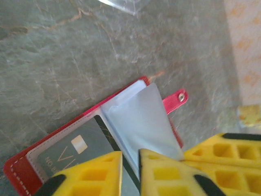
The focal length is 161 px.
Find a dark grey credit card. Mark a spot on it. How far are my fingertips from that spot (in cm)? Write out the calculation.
Where the fingertips would meet: at (130, 157), depth ≈ 9.4 cm
Dark grey credit card: at (77, 149), depth ≈ 11.9 cm
Forward = object depth − fingertip depth = 11.9 − 9.4 = 2.5 cm
Right of the fingertips ≈ -3.9 cm
Down from the fingertips ≈ 0.3 cm
Total distance = √(forward² + right² + down²) = √(2.5² + (-3.9)² + 0.3²) = 4.6 cm
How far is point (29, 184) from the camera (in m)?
0.095
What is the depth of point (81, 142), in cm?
12.3
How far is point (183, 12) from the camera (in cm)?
32.1
